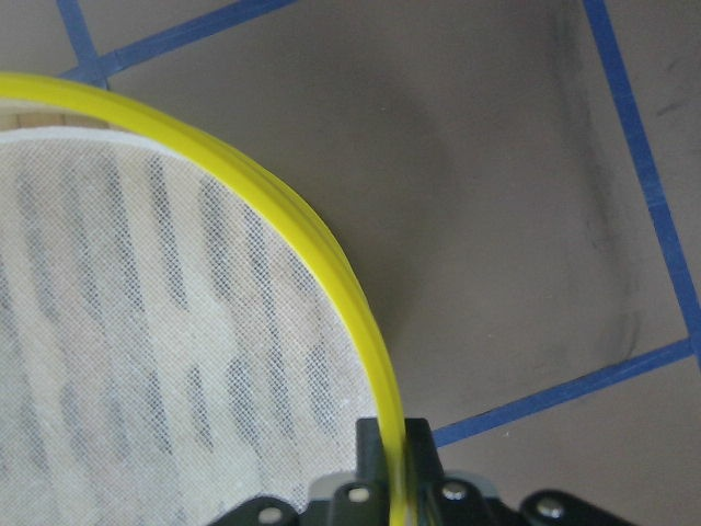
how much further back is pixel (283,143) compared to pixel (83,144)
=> 9.9 cm
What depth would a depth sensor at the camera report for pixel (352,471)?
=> 12.4 cm
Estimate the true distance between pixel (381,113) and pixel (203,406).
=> 15.8 cm
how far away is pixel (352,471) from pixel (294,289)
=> 5.7 cm
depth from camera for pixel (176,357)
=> 16.5 cm
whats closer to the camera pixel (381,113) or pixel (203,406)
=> pixel (203,406)
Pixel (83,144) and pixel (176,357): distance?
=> 7.2 cm
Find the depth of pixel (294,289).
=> 15.6 cm
